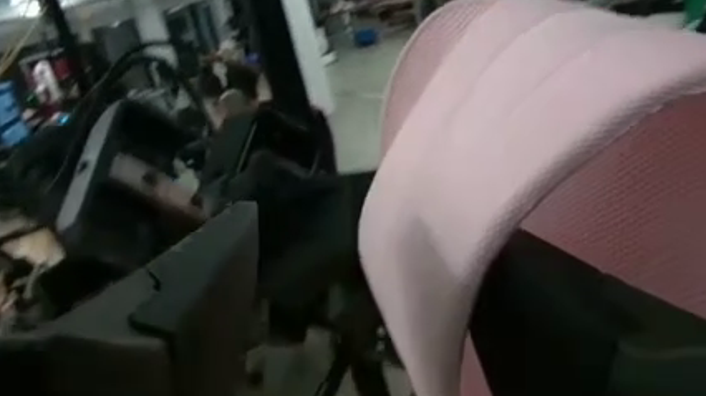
Need to align with the pink slide located at (531, 143): what's my horizontal and vertical correction? Use cm.
I'd say 2.3 cm right and 2.6 cm up.
Depth of the pink slide located at (531, 143) from the viewer? Use cm.
8.2 cm.
